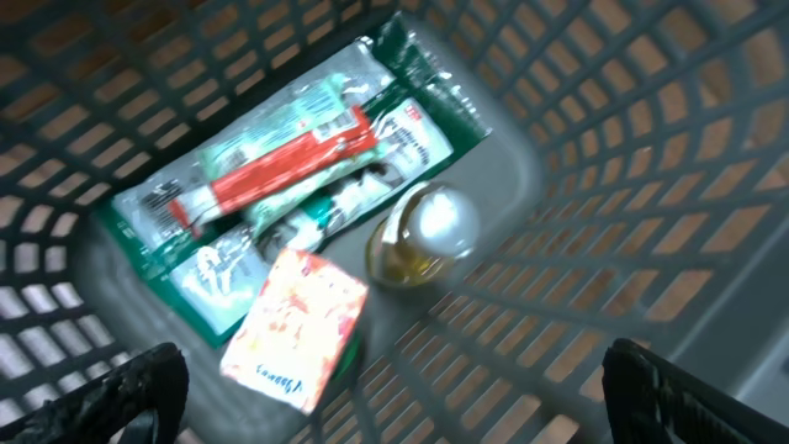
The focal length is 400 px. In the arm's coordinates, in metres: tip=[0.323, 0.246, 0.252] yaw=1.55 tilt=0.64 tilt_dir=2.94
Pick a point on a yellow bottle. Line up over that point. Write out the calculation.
Yellow bottle: pixel (425, 236)
Spot straight below the gripper: (362, 324)
Offset right in the picture: about 0.025 m
Offset up in the picture: about 0.043 m
Picture right, in the arm's axes = (cos(yaw), sin(yaw)) = (cos(1.55), sin(1.55)) = (0.021, 1.000)
Picture up, in the arm's axes = (-sin(yaw), cos(yaw)) = (-1.000, 0.021)
Move = offset right * picture right + offset up * picture up = 0.025 * (0.021, 1.000) + 0.043 * (-1.000, 0.021) = (-0.042, 0.026) m
New position = tip + move = (0.323, 0.246) + (-0.042, 0.026) = (0.281, 0.272) m
Distance to move = sqrt((-0.042)^2 + 0.026^2) = 0.049 m
Lined up to begin with (within 0.02 m)? 0.049 >= 0.02, so no
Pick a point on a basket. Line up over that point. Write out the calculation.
Basket: pixel (623, 178)
Spot straight below the gripper: (362, 324)
Offset right in the picture: about 0.164 m
Offset up in the picture: about 0.089 m
Picture right, in the arm's axes = (cos(yaw), sin(yaw)) = (cos(1.55), sin(1.55)) = (0.021, 1.000)
Picture up, in the arm's axes = (-sin(yaw), cos(yaw)) = (-1.000, 0.021)
Move = offset right * picture right + offset up * picture up = 0.164 * (0.021, 1.000) + 0.089 * (-1.000, 0.021) = (-0.086, 0.166) m
New position = tip + move = (0.323, 0.246) + (-0.086, 0.166) = (0.237, 0.412) m
Distance to move = sqrt((-0.086)^2 + 0.166^2) = 0.187 m
Lined up to begin with (within 0.02 m)? 0.187 >= 0.02, so no
